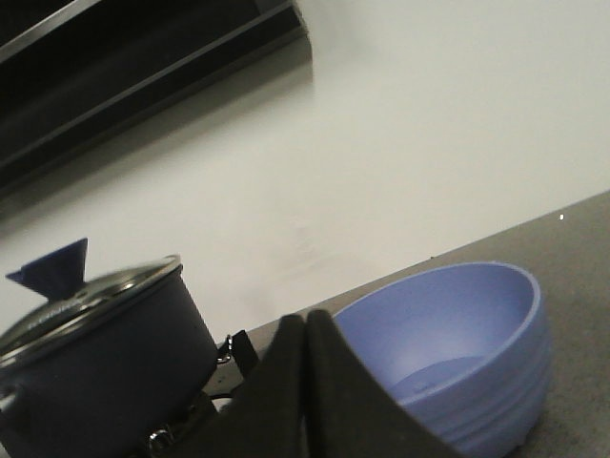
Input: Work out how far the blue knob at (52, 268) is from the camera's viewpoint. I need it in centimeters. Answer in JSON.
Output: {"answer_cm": 35.5}
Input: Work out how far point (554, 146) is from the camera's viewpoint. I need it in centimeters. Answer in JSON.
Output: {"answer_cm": 54.8}
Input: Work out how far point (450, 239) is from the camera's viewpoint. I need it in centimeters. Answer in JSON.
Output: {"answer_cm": 58.5}
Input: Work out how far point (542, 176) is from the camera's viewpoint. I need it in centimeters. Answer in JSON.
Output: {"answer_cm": 55.6}
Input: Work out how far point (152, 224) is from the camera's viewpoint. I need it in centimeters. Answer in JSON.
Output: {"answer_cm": 63.1}
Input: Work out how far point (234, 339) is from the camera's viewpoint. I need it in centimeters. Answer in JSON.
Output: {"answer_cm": 41.6}
